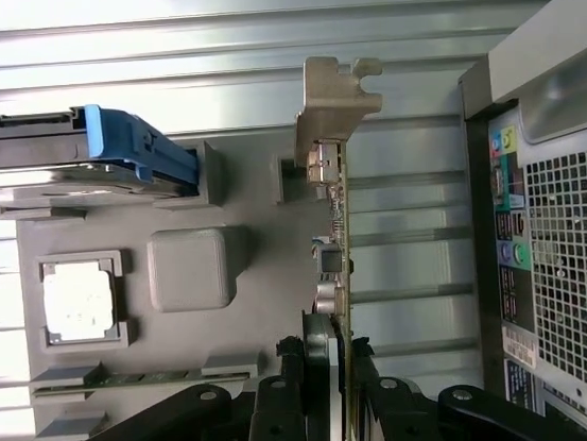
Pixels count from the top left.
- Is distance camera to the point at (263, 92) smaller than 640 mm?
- yes
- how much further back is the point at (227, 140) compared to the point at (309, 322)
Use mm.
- 139 mm
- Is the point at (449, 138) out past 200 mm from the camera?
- yes
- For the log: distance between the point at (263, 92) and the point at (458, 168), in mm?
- 146 mm
